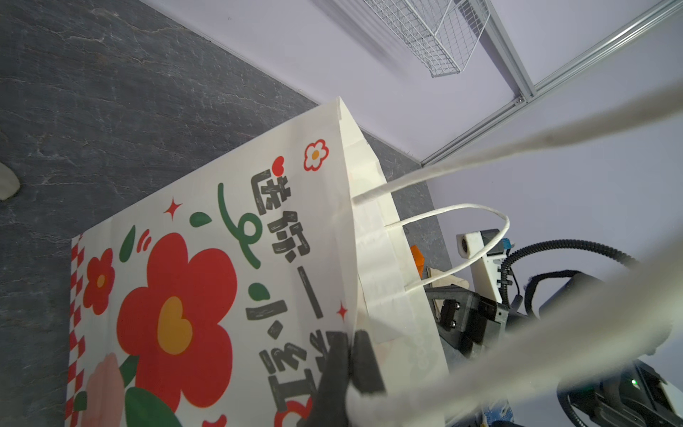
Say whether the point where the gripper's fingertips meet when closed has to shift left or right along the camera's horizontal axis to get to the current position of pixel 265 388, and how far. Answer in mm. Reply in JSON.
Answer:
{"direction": "left", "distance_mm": 39}

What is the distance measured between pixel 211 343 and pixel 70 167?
290mm

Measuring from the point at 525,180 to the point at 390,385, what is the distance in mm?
815

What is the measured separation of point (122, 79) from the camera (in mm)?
340

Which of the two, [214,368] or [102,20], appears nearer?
[214,368]

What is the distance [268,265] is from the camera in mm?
133

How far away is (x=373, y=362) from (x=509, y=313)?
29.7 centimetres

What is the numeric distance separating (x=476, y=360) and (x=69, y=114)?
1.495 ft

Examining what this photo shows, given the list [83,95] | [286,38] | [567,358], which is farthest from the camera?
[286,38]

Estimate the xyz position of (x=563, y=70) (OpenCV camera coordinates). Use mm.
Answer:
(636, -380, 698)

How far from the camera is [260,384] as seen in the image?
4.77 inches

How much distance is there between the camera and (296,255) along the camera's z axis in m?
0.127

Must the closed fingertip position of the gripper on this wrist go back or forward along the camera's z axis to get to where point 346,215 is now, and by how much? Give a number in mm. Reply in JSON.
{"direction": "forward", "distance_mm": 23}

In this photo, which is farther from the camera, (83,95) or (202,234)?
(83,95)

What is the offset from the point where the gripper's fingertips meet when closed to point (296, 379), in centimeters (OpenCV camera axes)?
(-2.2, 2.4, 1.8)

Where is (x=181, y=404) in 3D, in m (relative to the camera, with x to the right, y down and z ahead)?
(-0.097, 0.108, 0.141)

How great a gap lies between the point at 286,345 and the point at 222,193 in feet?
0.315

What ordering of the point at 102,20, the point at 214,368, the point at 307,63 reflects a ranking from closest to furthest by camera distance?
1. the point at 214,368
2. the point at 102,20
3. the point at 307,63

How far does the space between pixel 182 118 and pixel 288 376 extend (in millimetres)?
407

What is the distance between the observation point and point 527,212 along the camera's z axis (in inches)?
28.66

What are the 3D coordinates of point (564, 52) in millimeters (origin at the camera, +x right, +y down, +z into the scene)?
(608, -409, 663)

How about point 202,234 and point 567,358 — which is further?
point 202,234

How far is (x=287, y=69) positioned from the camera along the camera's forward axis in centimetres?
57.9

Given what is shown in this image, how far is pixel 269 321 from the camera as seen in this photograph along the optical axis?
126 millimetres

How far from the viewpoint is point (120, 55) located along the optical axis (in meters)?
0.351

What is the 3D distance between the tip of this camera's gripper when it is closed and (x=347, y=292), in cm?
2.1

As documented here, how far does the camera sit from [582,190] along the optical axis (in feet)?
2.137
